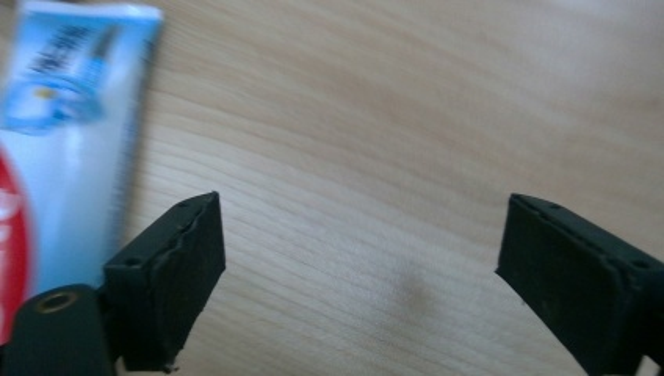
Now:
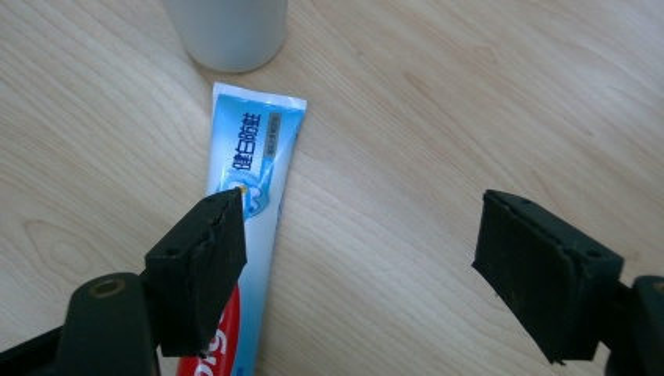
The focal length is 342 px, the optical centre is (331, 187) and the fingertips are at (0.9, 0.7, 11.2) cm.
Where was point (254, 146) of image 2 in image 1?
[75, 51]
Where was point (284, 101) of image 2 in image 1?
[126, 12]
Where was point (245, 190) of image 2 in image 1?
[55, 95]
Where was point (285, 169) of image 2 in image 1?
[134, 81]
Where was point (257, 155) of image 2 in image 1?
[79, 58]
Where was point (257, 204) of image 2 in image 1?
[78, 113]
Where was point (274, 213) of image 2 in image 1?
[117, 132]
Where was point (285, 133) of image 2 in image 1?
[129, 39]
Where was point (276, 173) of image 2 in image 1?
[112, 78]
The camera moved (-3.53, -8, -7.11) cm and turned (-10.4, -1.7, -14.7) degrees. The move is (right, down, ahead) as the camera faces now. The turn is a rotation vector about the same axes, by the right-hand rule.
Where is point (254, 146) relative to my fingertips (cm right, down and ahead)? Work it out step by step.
Match in image 1: (75, 51)
Lens distortion: small
Without the rotation = (75, 51) rotated by (10.4, 1.7, 14.7) degrees = (117, -91)
Parallax in y = -91 - 146 = -237 px
Pixels from centre = -91 - 187 = -278 px
Depth = (focal length * move down - pixels from centre * move ahead) / parallax = (342 * (-8) - (-278) * (-7.11)) / (-237) = (-2736 - 1976.58) / (-237) = -4712.58 / (-237) = 19.9 cm
Right of the camera = (x - centre x) * depth / focal length = (254 - 331) * 19.9 / 342 = -4.5 cm
Down from the camera = (y - centre y) * depth / focal length = (146 - 187) * 19.9 / 342 = -2.4 cm
Offset = (right, down, depth) - fingertips = (-4.5, -2.4, 19.9) - (0.9, 0.7, 11.2) = (-5.4, -3.1, 8.7) cm
Between the fingers? no
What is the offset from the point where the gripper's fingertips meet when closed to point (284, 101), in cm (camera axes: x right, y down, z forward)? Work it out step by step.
Match in image 1: (126, 12)
Lens distortion: small
Without the rotation = (126, 12) rotated by (10.4, 1.7, 14.7) degrees = (178, -125)
Parallax in y = -125 - 101 = -226 px
Pixels from centre = -125 - 187 = -312 px
Depth = (focal length * move down - pixels from centre * move ahead) / parallax = (342 * (-8) - (-312) * (-7.11)) / (-226) = (-2736 - 2218.32) / (-226) = -4954.32 / (-226) = 21.9 cm
Right of the camera = (x - centre x) * depth / focal length = (284 - 331) * 21.9 / 342 = -3.0 cm
Down from the camera = (y - centre y) * depth / focal length = (101 - 187) * 21.9 / 342 = -5.5 cm
Offset = (right, down, depth) - fingertips = (-3.0, -5.5, 21.9) - (0.9, 0.7, 11.2) = (-3.9, -6.2, 10.7) cm
Between the fingers? no
